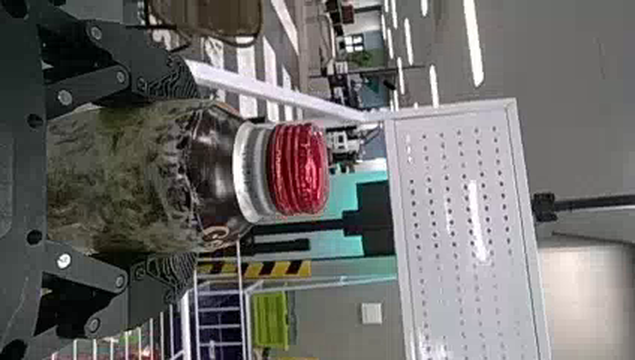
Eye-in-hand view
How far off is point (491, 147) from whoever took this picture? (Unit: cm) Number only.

46.8

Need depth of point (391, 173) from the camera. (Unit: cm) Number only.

48.4

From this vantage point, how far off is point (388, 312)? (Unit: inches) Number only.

79.1

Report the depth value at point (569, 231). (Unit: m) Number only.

2.230

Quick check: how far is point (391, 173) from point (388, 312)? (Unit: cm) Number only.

177.2

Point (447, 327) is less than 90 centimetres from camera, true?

Yes

